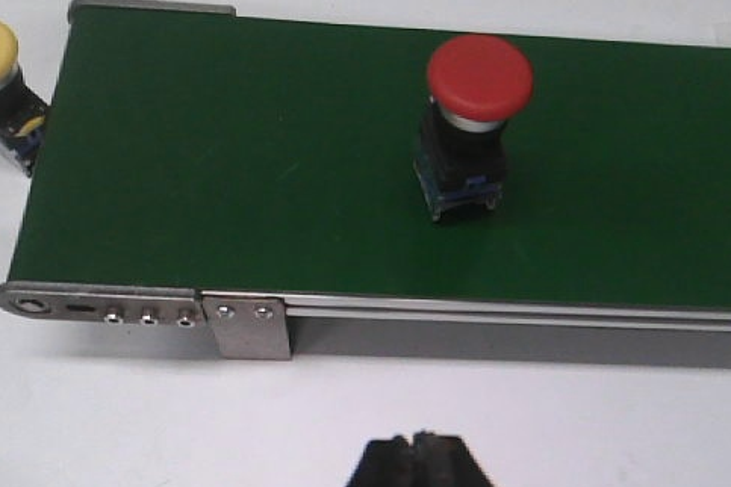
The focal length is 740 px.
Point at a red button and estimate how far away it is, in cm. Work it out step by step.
Position in the image: (480, 77)
Edges: (429, 78), (531, 78)
Apparent size = 531 − 429 = 102 px
Real size ≈ 3.8 cm
Depth = focal length × real size / apparent size = 740 × 3.8 / 102 = 27.6 cm
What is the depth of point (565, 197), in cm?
33.7
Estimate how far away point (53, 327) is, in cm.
36.3
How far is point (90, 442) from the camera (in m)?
0.34
